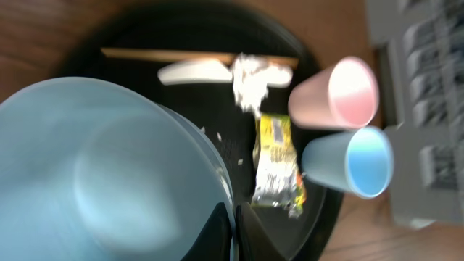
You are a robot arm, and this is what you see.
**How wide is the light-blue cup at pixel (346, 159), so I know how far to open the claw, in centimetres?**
6.8 cm

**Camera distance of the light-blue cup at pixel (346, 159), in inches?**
9.6 in

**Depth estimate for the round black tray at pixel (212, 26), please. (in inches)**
11.0 in

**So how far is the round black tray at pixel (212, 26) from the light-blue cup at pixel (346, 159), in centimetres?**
21.4 cm

